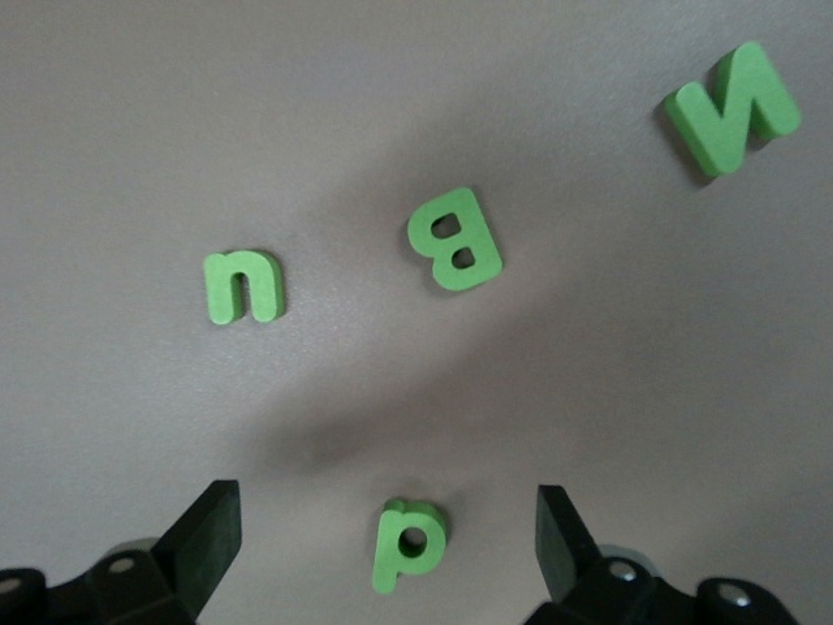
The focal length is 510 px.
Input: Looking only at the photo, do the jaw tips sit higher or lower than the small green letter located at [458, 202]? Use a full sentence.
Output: In the photo, the jaw tips appear lower than the small green letter located at [458, 202].
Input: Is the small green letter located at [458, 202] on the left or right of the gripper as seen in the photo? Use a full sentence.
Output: To grasp the small green letter located at [458, 202], the jaws have to slide right.
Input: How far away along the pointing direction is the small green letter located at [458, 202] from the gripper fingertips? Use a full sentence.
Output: The approach-axis offset between the TCP and the small green letter located at [458, 202] is 0.7 centimeters.
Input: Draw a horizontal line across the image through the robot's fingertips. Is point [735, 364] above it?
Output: Yes.
